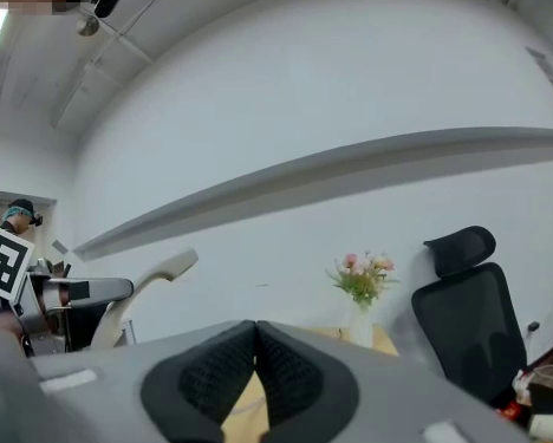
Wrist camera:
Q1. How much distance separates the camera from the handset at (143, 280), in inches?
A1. That's 7.0 inches.

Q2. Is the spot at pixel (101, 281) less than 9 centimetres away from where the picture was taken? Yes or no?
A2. no

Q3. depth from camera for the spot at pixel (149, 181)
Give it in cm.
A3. Looks like 99.3 centimetres.

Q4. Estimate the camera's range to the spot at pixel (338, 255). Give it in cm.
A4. It's about 80.8 centimetres away.

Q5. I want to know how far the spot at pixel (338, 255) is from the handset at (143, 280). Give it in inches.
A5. 30.7 inches or so.

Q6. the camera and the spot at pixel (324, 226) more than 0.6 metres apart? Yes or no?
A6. yes

